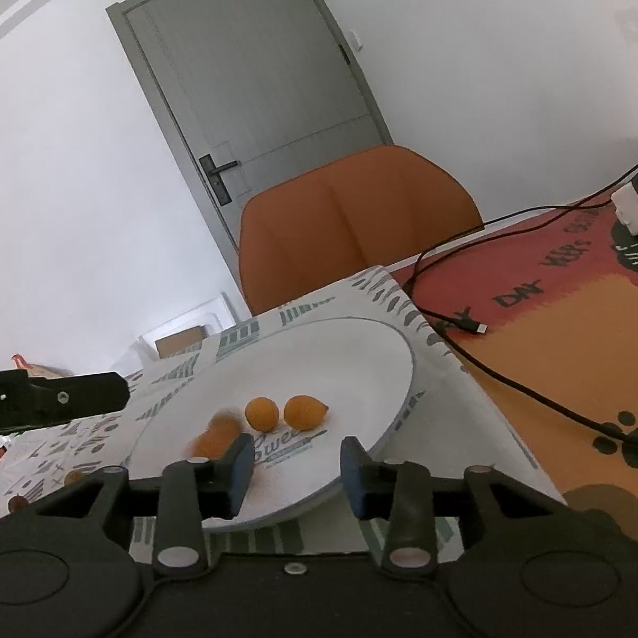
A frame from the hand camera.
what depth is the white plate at Its depth is about 27.8 centimetres.
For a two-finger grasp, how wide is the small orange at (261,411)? 2.4 centimetres wide.
